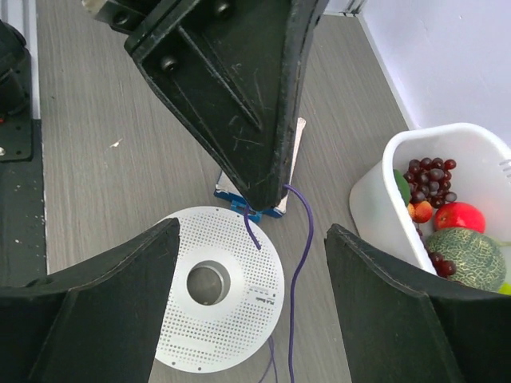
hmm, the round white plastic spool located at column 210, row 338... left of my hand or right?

left

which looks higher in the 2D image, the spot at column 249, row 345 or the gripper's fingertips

the gripper's fingertips

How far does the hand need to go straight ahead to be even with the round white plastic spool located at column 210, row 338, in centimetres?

1.9

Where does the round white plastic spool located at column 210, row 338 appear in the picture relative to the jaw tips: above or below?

below

